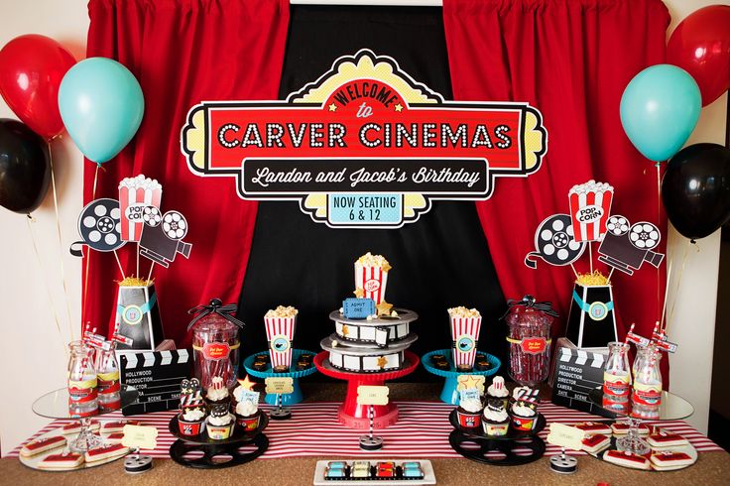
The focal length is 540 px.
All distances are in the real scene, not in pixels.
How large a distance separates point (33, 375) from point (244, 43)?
205 centimetres

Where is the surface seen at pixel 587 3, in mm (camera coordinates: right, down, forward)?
(1148, -1235, 2760)

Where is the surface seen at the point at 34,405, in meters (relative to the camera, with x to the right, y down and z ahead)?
(-1.26, 0.62, 2.03)

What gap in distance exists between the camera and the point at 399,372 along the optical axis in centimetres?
231

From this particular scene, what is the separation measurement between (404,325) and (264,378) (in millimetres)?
758

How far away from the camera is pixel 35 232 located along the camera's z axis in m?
2.78

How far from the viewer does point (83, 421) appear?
6.90 feet

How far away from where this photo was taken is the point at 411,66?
2.80 m

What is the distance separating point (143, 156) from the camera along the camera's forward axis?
269 centimetres

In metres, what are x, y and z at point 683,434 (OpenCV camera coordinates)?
(1.36, 0.82, 2.29)

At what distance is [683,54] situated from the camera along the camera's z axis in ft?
8.55

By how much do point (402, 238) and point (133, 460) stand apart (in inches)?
62.8

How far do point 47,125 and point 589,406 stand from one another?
9.35ft

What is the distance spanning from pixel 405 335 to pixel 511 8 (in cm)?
175

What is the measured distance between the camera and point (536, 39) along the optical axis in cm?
279

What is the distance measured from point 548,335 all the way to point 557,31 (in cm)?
156

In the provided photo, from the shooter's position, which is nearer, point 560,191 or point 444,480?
point 444,480

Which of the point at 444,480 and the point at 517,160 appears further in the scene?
the point at 517,160

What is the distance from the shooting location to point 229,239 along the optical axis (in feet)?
9.14

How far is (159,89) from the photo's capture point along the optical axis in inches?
107
